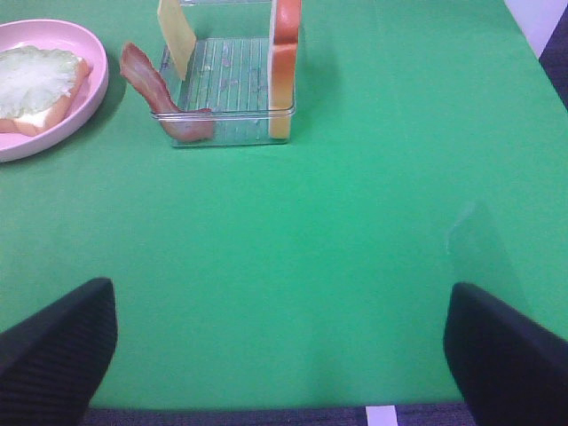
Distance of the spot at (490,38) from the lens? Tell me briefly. Looks like 491 mm.
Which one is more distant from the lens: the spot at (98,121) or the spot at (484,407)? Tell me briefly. The spot at (98,121), it's more distant.
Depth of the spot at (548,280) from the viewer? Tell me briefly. Maybe 329 mm.
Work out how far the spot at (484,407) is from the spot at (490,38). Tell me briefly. The distance is about 482 mm.
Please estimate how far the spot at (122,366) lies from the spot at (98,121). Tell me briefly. I'd say 255 mm.
